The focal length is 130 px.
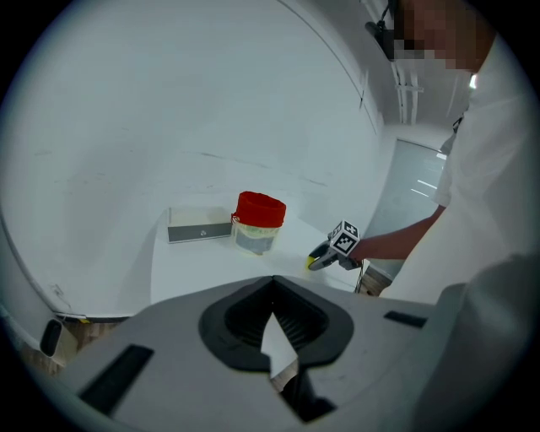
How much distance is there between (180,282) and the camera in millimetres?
257

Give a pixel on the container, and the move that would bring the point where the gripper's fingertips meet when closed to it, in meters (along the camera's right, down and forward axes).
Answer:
(257,221), offset (-0.052, -0.035, 0.293)

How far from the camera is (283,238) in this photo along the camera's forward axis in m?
0.62

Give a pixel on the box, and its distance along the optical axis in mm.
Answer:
(200, 226), 410 mm

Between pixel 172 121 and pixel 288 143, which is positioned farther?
pixel 288 143

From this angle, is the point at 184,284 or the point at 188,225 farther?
the point at 188,225

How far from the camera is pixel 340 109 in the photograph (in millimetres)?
795

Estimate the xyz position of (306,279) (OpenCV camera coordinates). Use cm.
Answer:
(11.8, 21.5, 39.3)

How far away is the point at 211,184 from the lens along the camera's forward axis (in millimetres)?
508

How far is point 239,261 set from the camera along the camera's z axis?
1.299 ft

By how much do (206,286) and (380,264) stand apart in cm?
284.2

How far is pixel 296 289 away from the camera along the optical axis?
0.08 metres

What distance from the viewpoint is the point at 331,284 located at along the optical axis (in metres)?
0.39

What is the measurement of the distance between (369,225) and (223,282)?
8.681ft

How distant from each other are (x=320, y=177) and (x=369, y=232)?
6.387ft

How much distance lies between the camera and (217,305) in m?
0.06

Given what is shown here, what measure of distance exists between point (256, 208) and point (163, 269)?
0.32 metres

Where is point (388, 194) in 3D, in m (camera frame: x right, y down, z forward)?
(2.088, -0.382, 1.787)

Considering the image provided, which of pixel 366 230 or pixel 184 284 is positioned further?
pixel 366 230
